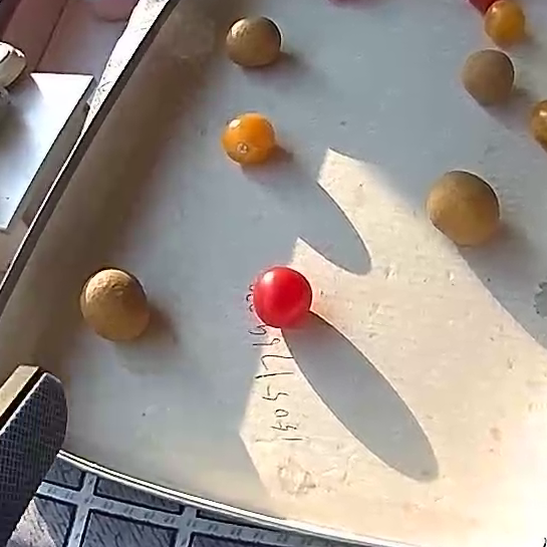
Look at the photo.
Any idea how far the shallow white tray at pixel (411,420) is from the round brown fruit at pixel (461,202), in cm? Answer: About 7.9 cm
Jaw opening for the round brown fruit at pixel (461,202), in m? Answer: About 0.029 m
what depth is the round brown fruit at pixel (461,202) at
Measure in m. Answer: About 0.221 m
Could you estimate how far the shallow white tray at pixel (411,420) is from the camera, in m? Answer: About 0.199 m
